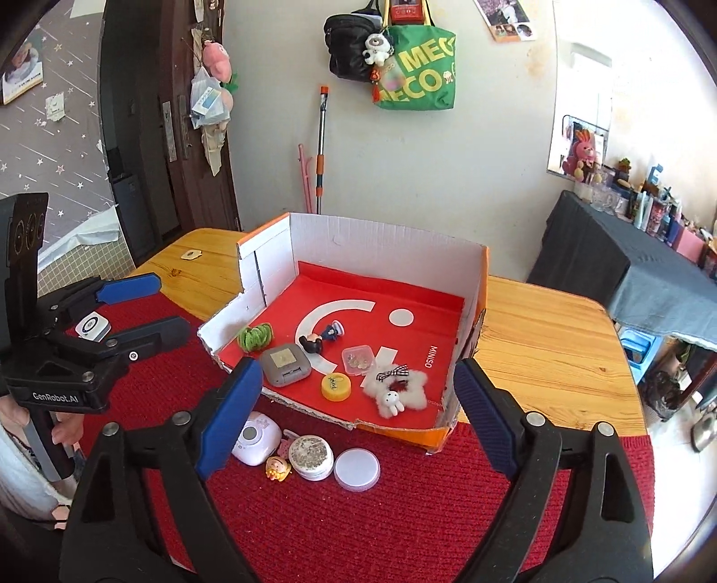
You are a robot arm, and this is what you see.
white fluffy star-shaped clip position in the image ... (397, 389)
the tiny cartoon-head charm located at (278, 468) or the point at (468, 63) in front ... the tiny cartoon-head charm located at (278, 468)
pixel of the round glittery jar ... (311, 456)
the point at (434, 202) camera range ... 109.7 centimeters
